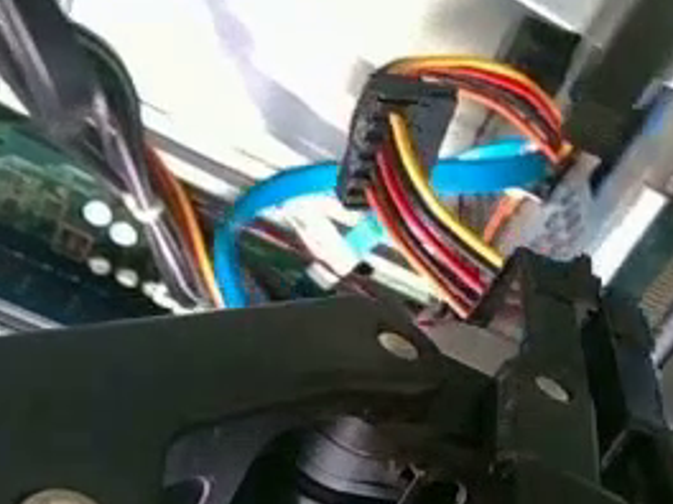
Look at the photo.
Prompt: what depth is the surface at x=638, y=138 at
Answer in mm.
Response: Roughly 198 millimetres.

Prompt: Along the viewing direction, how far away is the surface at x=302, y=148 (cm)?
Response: About 34.0 centimetres from the camera.

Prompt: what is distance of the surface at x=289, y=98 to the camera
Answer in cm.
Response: Roughly 33.2 centimetres.

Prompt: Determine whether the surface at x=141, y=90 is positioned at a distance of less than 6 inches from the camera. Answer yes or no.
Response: No

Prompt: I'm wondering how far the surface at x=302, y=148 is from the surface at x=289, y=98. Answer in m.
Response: approx 0.017 metres

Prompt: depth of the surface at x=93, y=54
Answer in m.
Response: Maybe 0.259 metres.

